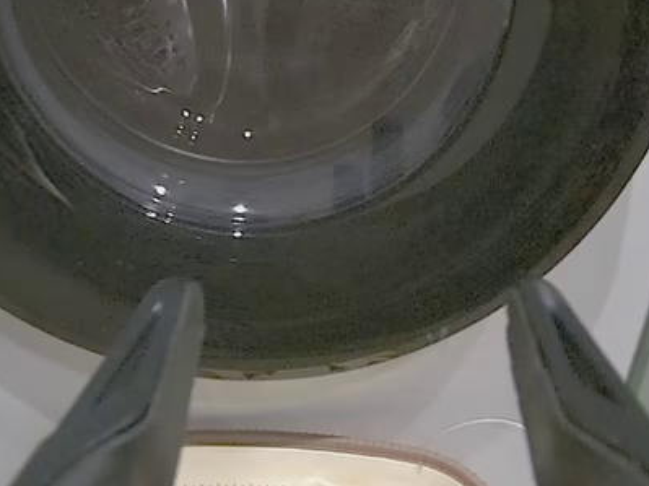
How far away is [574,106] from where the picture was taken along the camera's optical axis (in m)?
0.436

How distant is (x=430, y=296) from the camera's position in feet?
1.634

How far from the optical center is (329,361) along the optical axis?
1.708 ft

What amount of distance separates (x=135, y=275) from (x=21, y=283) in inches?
2.61

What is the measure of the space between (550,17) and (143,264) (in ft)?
0.927

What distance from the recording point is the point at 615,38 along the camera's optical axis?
41.4 centimetres

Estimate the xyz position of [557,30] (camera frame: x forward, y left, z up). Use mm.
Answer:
(416, -124, 114)

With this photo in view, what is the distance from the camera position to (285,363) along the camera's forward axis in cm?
52.0

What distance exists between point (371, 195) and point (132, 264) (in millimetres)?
154

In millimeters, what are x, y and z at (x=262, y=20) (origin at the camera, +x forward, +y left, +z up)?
(461, 36, 130)

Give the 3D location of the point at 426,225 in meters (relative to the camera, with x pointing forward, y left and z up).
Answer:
(0.483, -0.062, 0.011)

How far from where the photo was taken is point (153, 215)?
512 millimetres

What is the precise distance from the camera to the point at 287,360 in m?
0.519

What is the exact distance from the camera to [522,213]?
46.9cm

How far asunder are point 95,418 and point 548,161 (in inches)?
15.99

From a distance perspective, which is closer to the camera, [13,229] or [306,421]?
[13,229]

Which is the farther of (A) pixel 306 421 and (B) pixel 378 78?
(A) pixel 306 421

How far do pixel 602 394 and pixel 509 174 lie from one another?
15.57 inches

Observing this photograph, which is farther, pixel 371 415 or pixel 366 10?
pixel 371 415

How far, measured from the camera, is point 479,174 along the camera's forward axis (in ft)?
1.525

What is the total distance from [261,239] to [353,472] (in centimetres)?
20.5
